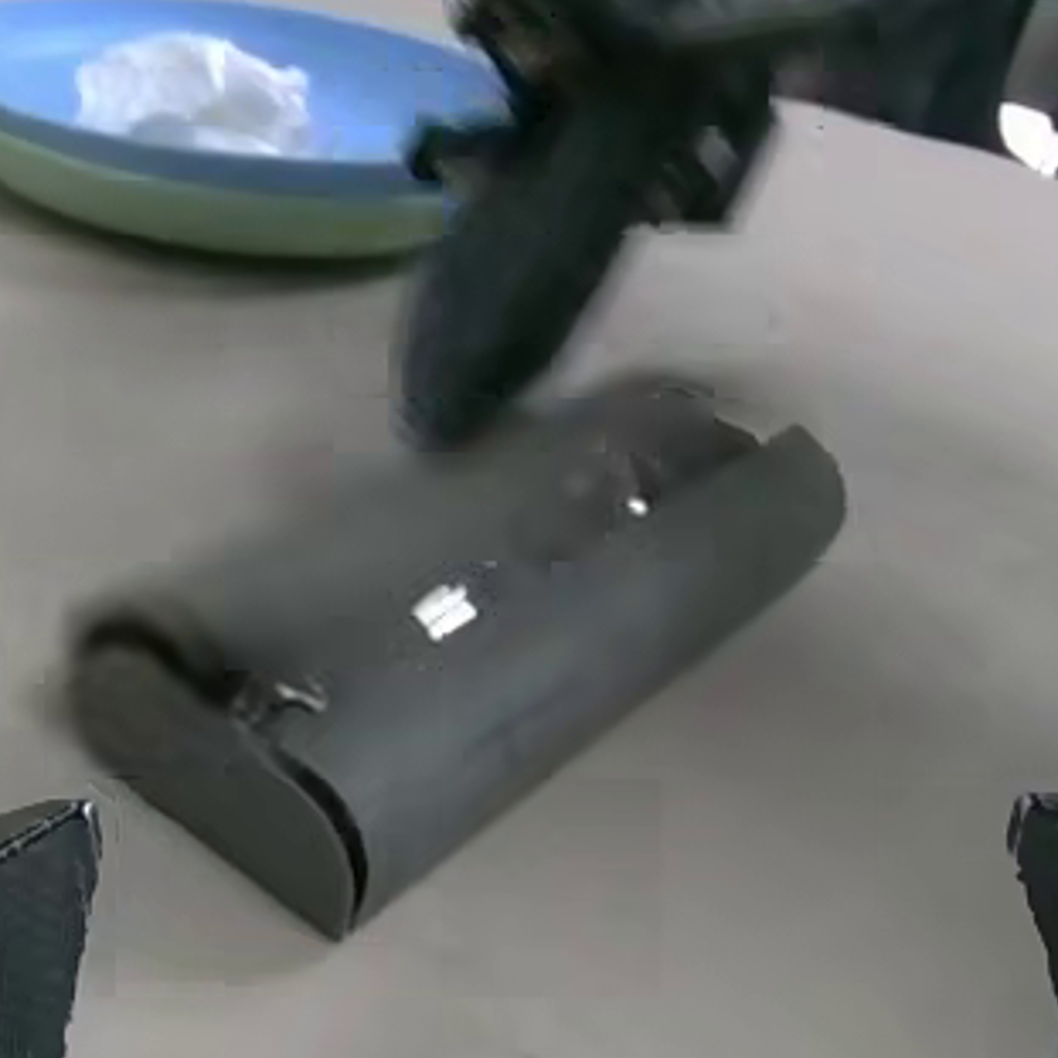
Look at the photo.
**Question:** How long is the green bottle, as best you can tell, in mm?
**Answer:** No green bottle in view

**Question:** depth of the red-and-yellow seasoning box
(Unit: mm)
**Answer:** No red-and-yellow seasoning box visible

